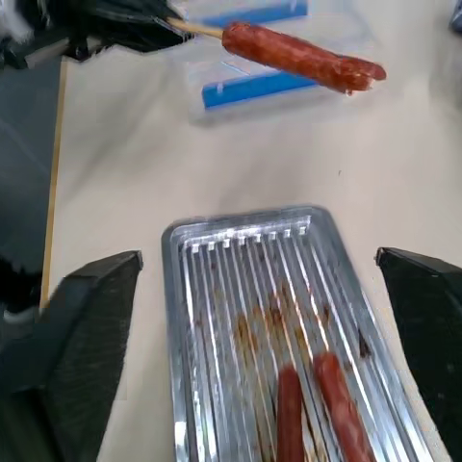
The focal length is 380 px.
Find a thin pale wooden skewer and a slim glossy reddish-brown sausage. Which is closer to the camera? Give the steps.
Thin pale wooden skewer: at (180, 24), depth: about 26.0 cm
Slim glossy reddish-brown sausage: at (292, 401), depth: about 21.9 cm
Comparison: 21.9 < 26.0
Answer: slim glossy reddish-brown sausage
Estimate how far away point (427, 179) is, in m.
0.34
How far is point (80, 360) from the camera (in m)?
0.06
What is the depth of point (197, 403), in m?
0.23
